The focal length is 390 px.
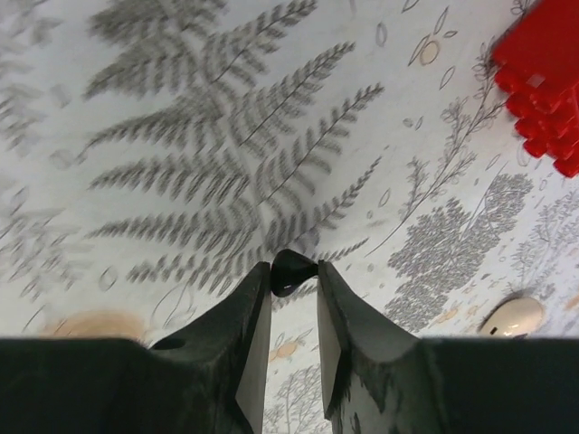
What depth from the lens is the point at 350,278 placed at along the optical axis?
0.627ft

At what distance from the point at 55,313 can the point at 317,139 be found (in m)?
0.105

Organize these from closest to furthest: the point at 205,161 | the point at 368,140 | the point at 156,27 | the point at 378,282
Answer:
the point at 156,27 < the point at 205,161 < the point at 368,140 < the point at 378,282

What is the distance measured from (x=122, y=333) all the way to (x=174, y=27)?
0.112 metres

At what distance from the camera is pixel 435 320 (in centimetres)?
26.9

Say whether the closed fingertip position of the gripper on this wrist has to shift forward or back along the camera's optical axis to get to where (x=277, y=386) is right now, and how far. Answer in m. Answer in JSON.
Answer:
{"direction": "forward", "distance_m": 0.082}

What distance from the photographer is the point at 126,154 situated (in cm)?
10.6

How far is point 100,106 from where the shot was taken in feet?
0.316

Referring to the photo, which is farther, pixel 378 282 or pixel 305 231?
pixel 378 282

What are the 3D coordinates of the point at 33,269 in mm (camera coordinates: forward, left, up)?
(117, 76, -16)

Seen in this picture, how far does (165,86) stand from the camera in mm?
100

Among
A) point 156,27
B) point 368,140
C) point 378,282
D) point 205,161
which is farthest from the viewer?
point 378,282

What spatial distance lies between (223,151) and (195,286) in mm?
58

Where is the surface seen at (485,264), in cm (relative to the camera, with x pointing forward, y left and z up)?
(24.4, -12.4, -3.0)

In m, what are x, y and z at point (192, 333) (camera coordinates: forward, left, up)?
(0.080, 0.020, -0.024)

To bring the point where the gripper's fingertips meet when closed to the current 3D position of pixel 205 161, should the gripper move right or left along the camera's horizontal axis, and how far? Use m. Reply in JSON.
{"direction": "left", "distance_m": 0.027}

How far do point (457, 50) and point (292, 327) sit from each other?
0.141 m

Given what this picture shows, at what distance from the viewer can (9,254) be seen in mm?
111

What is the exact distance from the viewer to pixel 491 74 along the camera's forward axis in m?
0.143

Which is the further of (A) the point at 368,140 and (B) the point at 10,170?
(A) the point at 368,140

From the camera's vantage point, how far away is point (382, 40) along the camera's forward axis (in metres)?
0.117

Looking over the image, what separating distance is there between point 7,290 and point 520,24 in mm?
186

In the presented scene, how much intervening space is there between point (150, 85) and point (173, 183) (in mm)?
30

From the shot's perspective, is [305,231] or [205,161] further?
[305,231]

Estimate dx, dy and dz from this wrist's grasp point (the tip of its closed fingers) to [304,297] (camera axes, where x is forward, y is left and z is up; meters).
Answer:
(0.036, -0.005, -0.018)

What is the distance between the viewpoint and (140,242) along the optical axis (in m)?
0.127

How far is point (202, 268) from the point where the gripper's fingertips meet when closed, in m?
0.034
